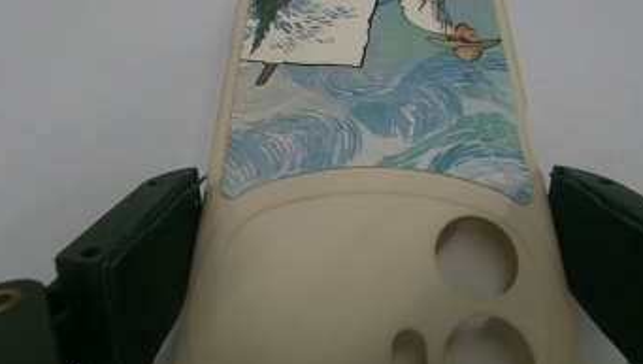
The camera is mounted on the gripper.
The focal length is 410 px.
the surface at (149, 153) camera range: 114 mm
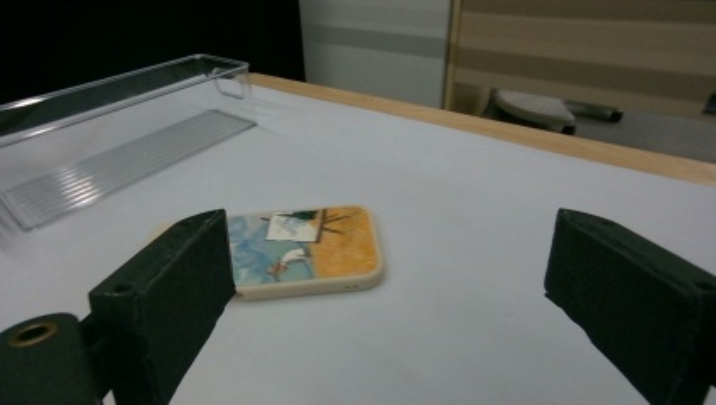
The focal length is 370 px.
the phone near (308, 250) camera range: 250 mm
